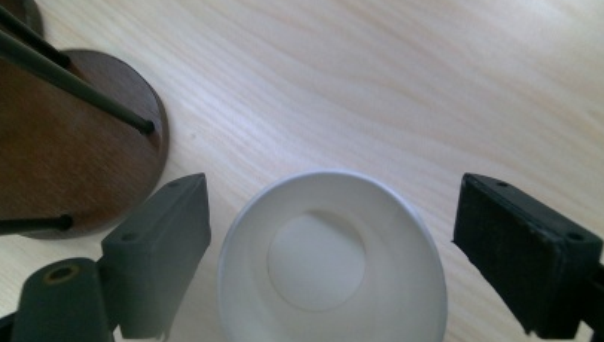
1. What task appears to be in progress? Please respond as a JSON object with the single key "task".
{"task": "positioning a gripper around a white cup"}
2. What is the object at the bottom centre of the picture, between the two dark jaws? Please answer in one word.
Cup
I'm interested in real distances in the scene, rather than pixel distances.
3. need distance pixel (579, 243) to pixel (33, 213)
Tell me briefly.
Looks like 219 millimeters.
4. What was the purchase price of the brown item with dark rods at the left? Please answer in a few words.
The photo cannot show that.
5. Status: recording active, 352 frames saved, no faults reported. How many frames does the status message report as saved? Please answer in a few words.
352 frames
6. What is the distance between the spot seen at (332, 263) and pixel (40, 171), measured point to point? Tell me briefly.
Around 162 millimeters.
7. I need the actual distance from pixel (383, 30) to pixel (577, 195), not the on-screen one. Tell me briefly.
~149 millimeters
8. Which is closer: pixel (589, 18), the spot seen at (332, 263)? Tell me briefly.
The spot seen at (332, 263), I think.
